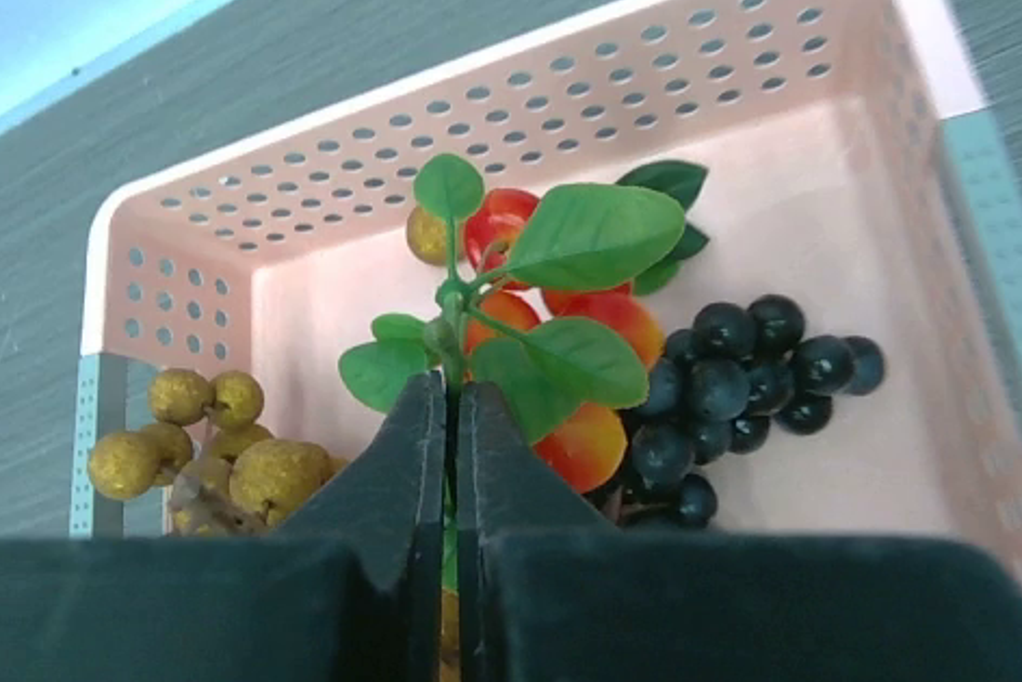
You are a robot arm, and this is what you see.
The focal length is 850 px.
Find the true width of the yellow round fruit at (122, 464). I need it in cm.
It's about 2.1 cm across.
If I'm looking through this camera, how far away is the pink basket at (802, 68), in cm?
Its depth is about 27.9 cm.
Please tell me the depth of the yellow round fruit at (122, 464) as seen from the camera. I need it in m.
I'd estimate 0.257 m.
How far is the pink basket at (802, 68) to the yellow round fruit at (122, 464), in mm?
It comes to 250 mm.
